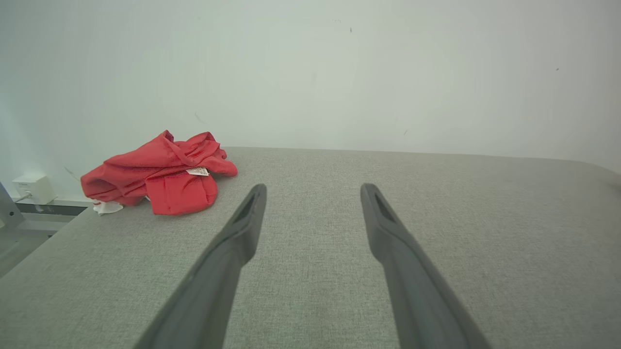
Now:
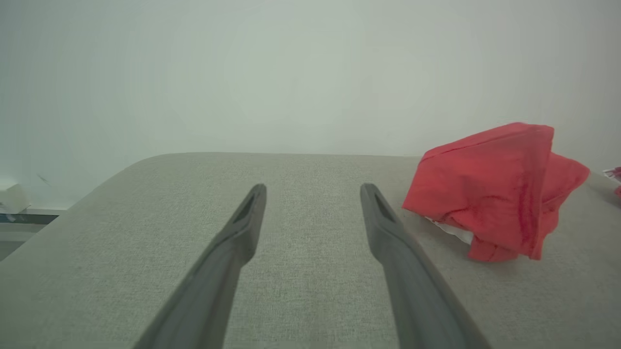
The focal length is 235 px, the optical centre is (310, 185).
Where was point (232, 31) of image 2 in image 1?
[253, 30]
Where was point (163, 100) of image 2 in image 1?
[185, 97]
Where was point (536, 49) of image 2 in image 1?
[556, 46]
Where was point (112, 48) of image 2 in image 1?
[139, 47]
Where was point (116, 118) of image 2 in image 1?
[141, 114]
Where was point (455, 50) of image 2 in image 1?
[473, 47]
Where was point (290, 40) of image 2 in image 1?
[309, 38]
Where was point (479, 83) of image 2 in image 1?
[497, 80]
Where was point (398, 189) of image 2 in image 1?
[416, 184]
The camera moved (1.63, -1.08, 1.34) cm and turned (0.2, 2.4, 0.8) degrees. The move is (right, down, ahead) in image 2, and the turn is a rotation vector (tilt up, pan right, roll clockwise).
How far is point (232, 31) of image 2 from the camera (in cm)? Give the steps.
In image 1: (253, 30)
Lens distortion: small
Corrected for the turn = (253, 30) rotated by (-0.2, -2.4, -0.8) degrees = (240, 30)
Shift in x = 240 − 232 = 8 px, too small to triangulate
Depth ≈ 53.1 cm
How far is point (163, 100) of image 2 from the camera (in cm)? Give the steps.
In image 1: (185, 97)
Lens distortion: small
Corrected for the turn = (185, 97) rotated by (-0.2, -2.4, -0.8) degrees = (171, 98)
Shift in x = 171 − 163 = 8 px, too small to triangulate
Depth ≈ 59.3 cm
